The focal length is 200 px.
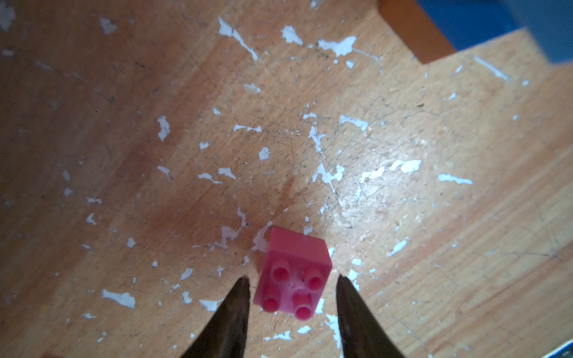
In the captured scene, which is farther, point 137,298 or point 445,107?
point 137,298

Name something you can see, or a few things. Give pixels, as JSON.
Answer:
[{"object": "pink lego brick", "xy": [294, 273]}]

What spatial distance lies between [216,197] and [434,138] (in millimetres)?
115

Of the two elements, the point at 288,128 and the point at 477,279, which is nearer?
the point at 288,128

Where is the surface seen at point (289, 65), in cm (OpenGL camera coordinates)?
(0.0, 4.6, -9.2)

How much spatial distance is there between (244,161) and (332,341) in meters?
0.12

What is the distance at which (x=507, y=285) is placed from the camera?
123 mm

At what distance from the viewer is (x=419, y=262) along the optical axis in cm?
11.8

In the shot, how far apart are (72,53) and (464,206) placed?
0.20 meters

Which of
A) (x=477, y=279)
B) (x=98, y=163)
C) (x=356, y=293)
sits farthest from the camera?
(x=477, y=279)

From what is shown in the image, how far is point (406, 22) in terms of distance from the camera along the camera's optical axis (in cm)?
8.1

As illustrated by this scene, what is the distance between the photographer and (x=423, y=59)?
9.0 centimetres

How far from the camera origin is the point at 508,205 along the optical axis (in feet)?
0.36

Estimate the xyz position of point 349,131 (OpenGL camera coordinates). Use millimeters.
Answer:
(30, 19, -99)

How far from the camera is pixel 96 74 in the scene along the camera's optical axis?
0.09 metres

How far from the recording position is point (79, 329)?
4.89 inches

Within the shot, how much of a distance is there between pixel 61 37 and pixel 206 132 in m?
0.07

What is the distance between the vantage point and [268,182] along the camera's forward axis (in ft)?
0.34
